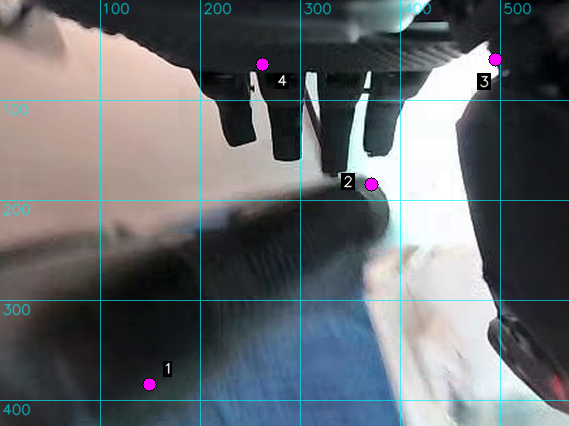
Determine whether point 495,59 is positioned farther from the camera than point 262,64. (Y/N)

N.

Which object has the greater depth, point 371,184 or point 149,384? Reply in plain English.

The farther one is point 371,184.

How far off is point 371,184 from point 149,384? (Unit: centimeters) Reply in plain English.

I get 9.2 cm.

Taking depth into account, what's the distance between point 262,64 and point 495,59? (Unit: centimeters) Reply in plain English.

approx 4.0 cm

